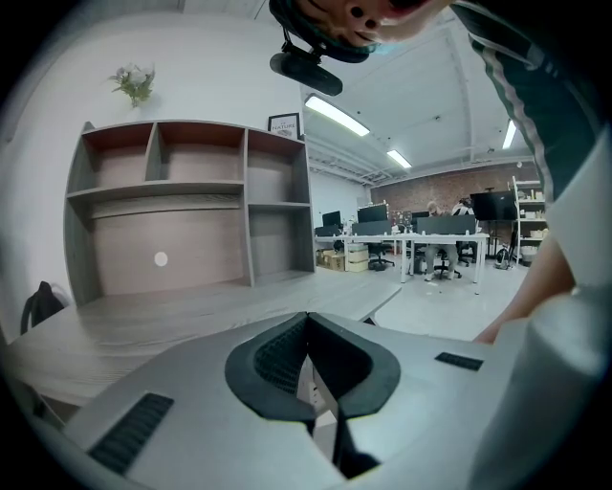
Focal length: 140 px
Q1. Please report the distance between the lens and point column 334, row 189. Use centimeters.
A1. Around 432.1 cm.

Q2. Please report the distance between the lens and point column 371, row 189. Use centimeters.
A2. Around 507.0 cm.

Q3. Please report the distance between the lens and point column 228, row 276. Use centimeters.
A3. Around 52.7 cm.

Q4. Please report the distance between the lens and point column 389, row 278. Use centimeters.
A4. Around 238.4 cm.

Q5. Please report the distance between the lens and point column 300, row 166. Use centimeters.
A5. Around 61.2 cm.

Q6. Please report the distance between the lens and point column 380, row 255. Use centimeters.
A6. Around 321.1 cm.

